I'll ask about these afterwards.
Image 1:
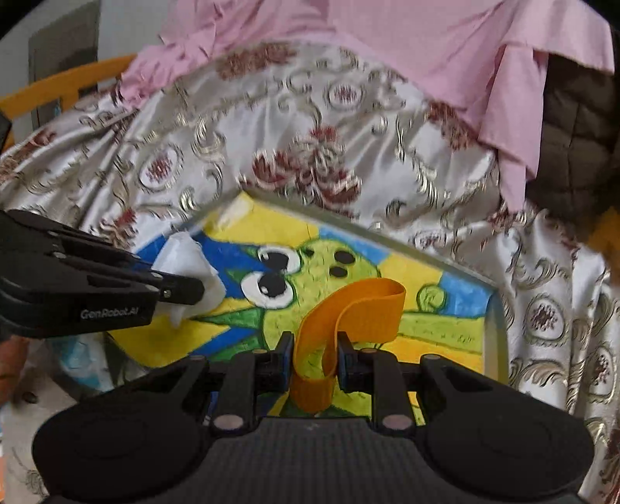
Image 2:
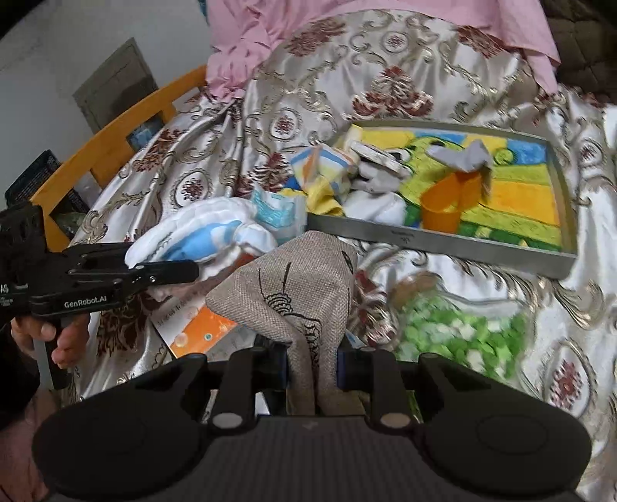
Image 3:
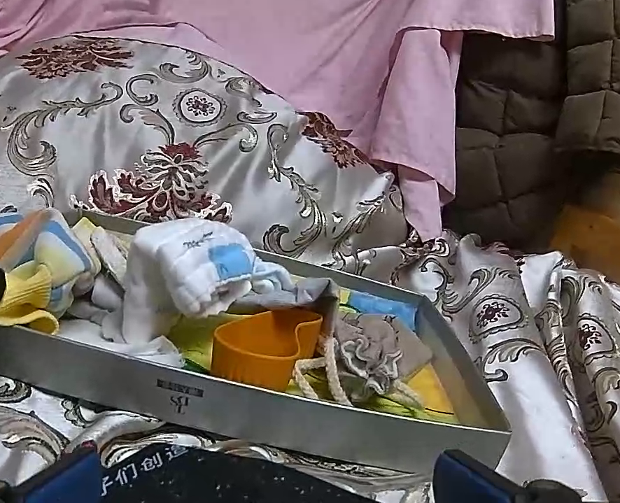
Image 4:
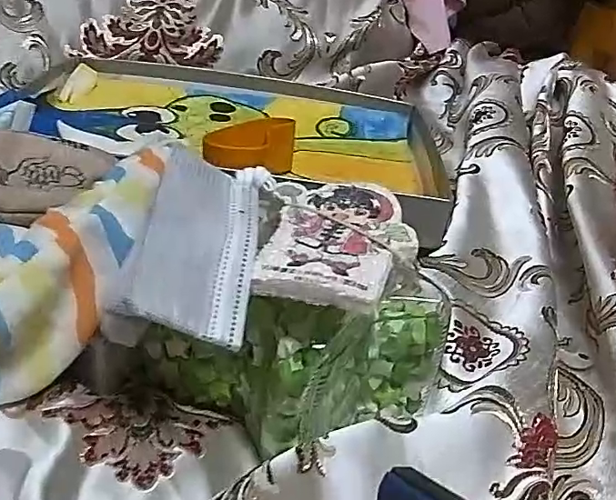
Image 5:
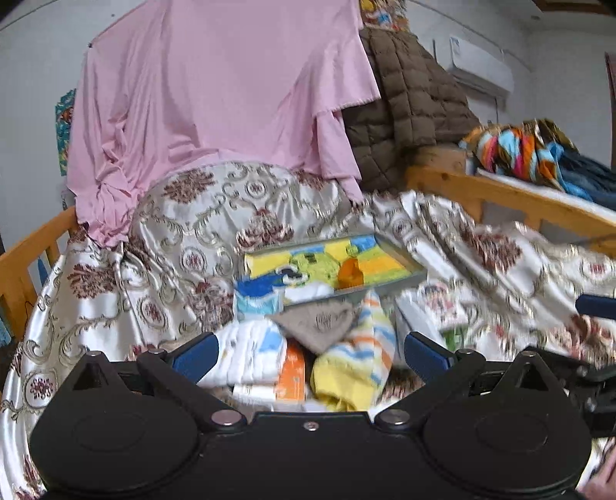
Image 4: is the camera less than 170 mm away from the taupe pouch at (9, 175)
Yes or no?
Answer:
No
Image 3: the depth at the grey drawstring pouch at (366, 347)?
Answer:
308 mm
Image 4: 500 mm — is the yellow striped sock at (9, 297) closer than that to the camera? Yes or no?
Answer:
Yes
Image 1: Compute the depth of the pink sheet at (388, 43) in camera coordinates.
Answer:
547 mm
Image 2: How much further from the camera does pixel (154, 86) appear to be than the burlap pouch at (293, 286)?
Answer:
1026 mm
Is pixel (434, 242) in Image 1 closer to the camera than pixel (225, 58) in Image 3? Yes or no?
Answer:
Yes
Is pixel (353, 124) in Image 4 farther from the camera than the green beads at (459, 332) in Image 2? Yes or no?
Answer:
Yes
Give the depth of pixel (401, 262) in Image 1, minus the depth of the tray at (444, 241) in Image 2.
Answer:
72 mm
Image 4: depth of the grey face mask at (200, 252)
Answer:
256 mm
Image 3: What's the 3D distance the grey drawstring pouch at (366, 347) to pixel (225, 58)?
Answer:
581 mm
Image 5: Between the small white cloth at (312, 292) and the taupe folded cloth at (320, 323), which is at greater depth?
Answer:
The small white cloth
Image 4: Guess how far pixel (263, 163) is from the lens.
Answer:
460 mm
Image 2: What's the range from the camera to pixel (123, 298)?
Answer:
167 mm
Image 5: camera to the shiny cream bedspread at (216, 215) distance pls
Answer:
689 mm
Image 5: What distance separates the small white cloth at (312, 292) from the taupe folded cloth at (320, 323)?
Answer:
143 mm
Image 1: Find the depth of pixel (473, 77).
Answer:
514 mm
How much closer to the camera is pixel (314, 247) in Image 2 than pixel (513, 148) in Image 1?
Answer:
255 mm
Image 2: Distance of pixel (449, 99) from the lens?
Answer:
396 mm
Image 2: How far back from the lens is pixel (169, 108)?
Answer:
623 mm
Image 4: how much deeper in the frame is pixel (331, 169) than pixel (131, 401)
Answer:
260 mm
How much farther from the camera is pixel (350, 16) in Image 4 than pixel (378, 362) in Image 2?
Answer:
671 mm
